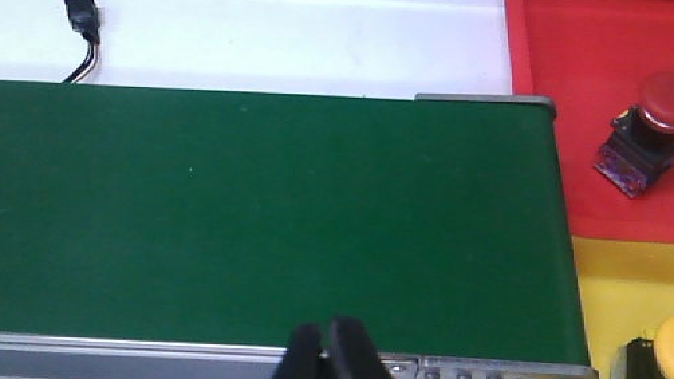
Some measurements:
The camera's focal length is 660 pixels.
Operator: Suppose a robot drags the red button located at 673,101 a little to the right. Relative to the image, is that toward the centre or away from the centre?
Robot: Away from the centre
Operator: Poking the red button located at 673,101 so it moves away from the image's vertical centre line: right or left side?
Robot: Left
